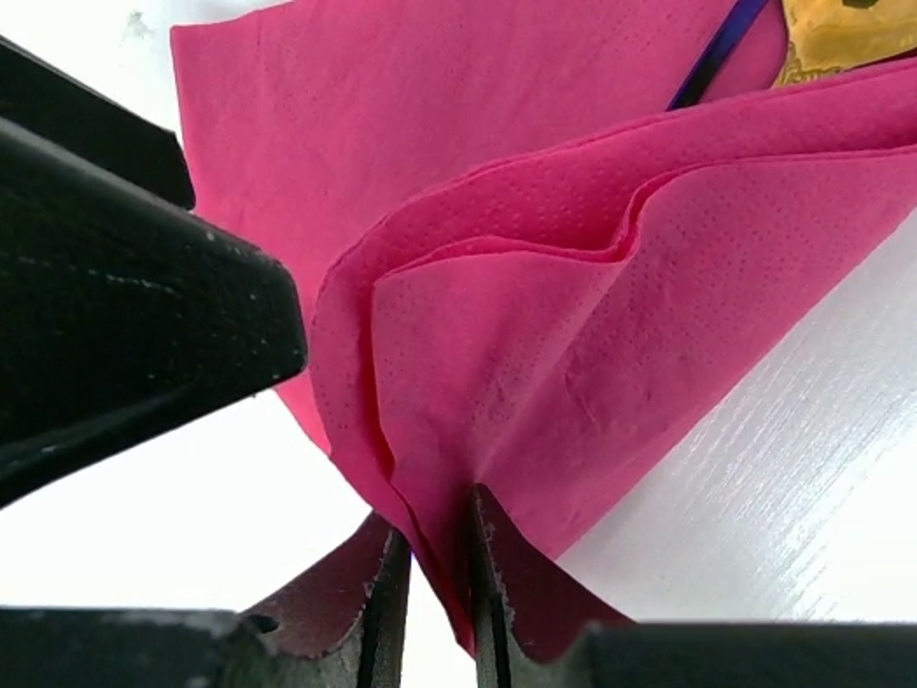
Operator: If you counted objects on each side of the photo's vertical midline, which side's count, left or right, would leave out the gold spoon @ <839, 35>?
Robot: left
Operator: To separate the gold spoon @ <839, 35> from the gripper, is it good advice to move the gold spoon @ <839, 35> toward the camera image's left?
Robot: no
